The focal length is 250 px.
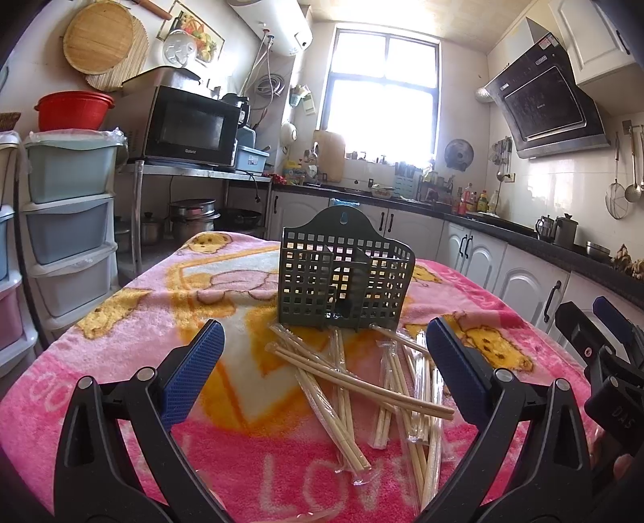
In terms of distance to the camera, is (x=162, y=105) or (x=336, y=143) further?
(x=336, y=143)

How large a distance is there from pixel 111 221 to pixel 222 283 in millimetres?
535

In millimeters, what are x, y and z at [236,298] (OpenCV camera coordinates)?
(-127, 63, 355)

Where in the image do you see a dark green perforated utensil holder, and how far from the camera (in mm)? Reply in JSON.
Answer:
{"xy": [344, 278], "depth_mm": 326}

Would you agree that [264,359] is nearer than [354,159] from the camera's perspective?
Yes

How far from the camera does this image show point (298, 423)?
0.171 m

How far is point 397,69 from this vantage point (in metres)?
1.919

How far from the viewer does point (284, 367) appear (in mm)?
241

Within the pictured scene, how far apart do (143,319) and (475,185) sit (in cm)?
244.2

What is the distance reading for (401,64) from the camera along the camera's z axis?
1897 mm

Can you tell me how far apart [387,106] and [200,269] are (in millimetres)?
2329

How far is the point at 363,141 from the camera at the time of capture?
2125mm

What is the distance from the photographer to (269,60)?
5.331ft

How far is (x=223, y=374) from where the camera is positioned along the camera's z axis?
0.211 m

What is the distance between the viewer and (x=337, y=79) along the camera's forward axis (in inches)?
80.16

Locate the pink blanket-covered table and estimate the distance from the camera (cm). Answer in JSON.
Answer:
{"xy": [161, 322], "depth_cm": 26.4}

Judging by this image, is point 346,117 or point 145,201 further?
point 346,117

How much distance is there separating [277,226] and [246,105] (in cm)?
89.0

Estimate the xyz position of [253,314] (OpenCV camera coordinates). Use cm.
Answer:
(-9.5, 8.1, 33.1)

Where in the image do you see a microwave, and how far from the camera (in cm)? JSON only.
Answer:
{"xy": [185, 127], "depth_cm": 69.3}
